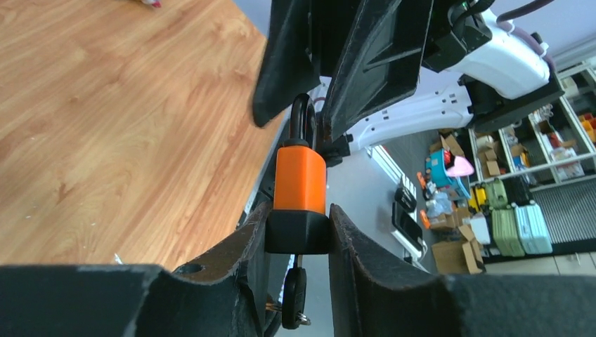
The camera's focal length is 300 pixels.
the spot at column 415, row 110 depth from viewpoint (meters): 0.48
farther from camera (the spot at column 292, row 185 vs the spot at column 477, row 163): spot at column 477, row 163
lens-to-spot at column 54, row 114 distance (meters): 0.33
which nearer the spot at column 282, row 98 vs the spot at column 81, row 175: spot at column 282, row 98
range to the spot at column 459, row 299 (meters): 0.03
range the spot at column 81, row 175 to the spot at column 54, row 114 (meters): 0.07
